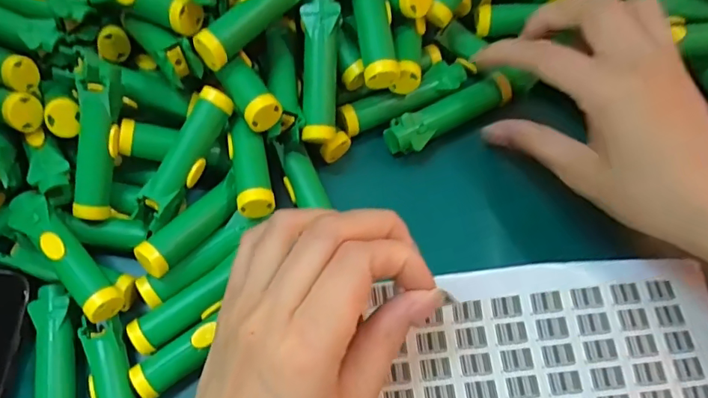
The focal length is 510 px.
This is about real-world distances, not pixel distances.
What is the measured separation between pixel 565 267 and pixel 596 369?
0.051m

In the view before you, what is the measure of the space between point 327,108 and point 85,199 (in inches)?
5.56

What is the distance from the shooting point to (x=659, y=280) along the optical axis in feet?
0.902

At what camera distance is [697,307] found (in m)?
0.272

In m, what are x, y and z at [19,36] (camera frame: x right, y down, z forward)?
(-0.191, -0.093, 0.276)

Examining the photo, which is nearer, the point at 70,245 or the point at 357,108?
the point at 70,245

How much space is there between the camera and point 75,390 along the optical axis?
0.237 m

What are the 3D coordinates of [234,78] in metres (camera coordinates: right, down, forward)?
(-0.065, -0.064, 0.271)

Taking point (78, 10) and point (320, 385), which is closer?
point (320, 385)

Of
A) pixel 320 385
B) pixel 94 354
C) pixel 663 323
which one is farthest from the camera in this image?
pixel 663 323

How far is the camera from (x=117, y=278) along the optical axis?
0.836ft

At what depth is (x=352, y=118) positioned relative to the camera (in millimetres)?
306

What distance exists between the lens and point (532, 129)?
29.0cm

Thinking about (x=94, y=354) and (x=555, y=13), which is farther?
(x=555, y=13)

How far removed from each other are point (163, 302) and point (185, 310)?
0.040 feet

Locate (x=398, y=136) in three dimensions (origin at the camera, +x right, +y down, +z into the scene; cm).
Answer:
(2.4, -3.5, 30.0)

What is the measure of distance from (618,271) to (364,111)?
6.35 inches

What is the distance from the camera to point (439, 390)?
0.816 ft

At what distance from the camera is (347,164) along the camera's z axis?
12.41 inches

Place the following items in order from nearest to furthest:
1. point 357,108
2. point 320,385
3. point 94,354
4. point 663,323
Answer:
point 320,385, point 94,354, point 663,323, point 357,108

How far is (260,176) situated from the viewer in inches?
10.49

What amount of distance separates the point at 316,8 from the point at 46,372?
237mm

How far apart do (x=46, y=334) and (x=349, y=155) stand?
196 millimetres
